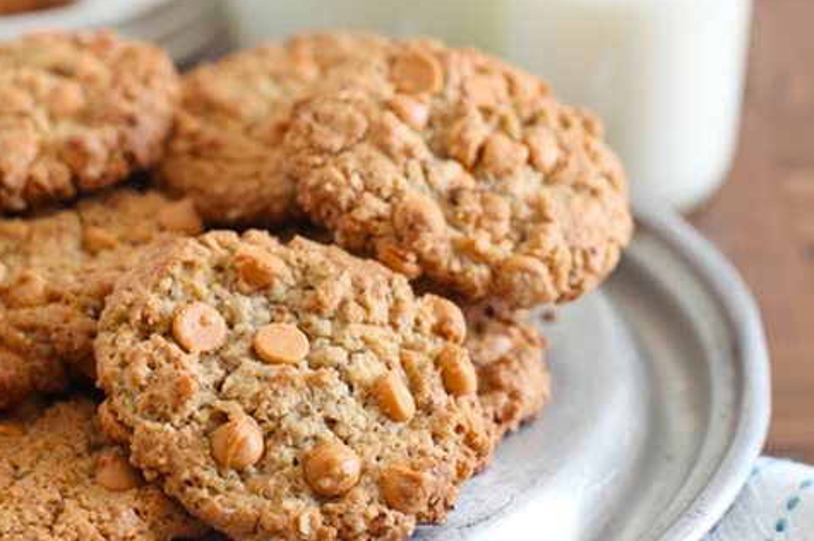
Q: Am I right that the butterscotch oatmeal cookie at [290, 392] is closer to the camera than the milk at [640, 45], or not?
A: yes
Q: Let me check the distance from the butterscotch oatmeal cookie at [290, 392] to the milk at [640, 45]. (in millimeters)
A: roughly 208 millimeters
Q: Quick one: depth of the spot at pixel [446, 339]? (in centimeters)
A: roughly 46.8 centimeters
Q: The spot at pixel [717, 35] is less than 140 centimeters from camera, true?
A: yes
